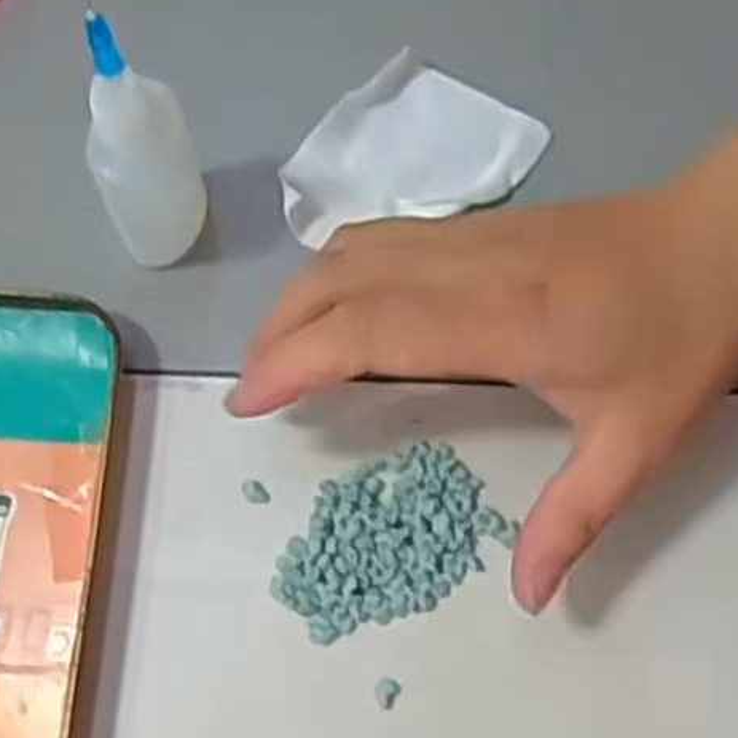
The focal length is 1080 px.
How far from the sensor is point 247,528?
0.973ft

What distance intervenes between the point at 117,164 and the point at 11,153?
173mm

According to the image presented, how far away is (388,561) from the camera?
287 millimetres

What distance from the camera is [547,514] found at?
0.264 metres

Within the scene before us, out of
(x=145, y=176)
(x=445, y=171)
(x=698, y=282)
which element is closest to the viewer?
(x=698, y=282)

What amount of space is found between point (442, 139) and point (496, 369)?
0.352ft

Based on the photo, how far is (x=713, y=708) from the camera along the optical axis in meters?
0.283

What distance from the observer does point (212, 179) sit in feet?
1.099

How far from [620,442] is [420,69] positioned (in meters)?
0.149

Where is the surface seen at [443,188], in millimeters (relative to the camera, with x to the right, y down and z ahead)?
(22, -53, 330)

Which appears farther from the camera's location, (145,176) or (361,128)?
(361,128)

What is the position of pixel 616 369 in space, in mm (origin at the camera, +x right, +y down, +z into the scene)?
(58, 0, 257)

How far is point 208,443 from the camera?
12.06 inches

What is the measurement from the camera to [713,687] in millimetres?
285

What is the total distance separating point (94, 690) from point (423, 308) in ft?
0.436

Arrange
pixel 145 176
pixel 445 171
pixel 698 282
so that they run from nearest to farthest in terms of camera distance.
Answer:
pixel 698 282, pixel 145 176, pixel 445 171

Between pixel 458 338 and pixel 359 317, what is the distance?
0.024 metres

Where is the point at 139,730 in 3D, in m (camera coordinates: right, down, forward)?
(-0.060, 0.095, 0.275)

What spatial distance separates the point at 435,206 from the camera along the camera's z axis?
32.9 cm

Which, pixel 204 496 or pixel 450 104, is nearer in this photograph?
pixel 204 496

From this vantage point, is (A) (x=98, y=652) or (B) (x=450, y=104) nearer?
(A) (x=98, y=652)

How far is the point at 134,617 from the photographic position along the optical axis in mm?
286
